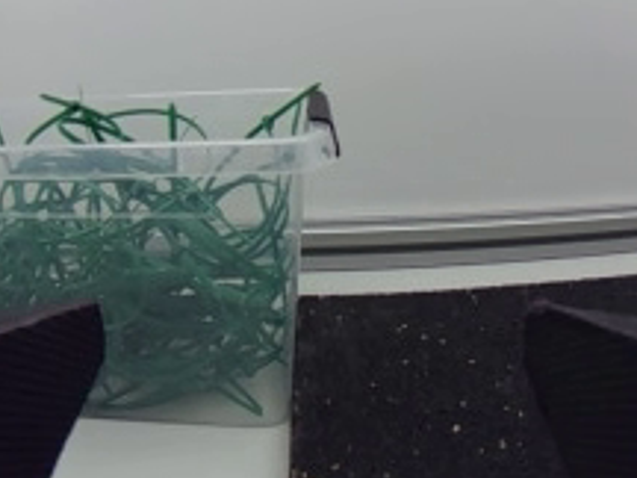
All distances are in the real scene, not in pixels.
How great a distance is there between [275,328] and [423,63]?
1.107 ft

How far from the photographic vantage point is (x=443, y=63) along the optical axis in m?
0.597

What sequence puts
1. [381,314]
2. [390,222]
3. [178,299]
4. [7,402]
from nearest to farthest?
[7,402] → [178,299] → [381,314] → [390,222]

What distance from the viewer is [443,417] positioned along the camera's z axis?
37.0 cm

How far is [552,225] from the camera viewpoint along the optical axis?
60.9 cm

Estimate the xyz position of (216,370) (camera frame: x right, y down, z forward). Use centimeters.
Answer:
(-5.7, 7.5, 37.2)

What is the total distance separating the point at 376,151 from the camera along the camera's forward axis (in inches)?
24.63

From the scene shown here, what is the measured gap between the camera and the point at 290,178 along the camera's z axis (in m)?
0.318

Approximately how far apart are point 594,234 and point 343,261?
24.6 cm

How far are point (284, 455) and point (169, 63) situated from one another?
383 mm

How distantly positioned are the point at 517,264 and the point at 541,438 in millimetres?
290

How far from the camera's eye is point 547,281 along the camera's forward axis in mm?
531

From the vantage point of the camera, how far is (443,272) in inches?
23.65

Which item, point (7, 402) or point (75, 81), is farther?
point (75, 81)

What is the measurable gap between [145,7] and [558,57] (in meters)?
0.394

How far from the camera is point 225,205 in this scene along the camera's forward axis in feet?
1.065

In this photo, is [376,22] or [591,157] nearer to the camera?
[376,22]

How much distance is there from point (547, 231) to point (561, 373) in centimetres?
54.3

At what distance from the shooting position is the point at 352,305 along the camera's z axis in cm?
51.3

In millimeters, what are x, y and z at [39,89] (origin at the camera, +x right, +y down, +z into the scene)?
(-269, -137, 593)

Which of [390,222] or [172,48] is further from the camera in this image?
[390,222]

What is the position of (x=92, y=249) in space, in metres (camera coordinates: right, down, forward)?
(-0.117, 0.007, 0.335)

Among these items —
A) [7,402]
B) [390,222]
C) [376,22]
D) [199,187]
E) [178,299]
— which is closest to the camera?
[7,402]
